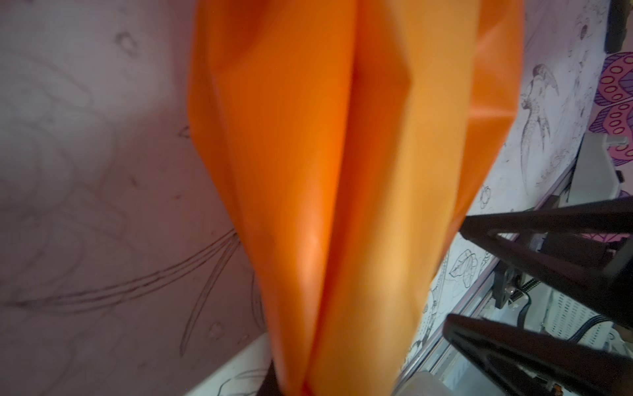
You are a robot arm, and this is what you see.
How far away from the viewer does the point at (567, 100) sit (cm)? Approx. 28.6 cm
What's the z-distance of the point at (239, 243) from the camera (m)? Approx. 0.083 m
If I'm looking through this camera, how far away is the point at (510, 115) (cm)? Approx. 6.3 cm
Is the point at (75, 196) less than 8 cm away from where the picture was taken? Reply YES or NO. YES
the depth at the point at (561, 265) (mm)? Approx. 120 mm
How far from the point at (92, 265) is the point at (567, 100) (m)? Approx. 0.475 m
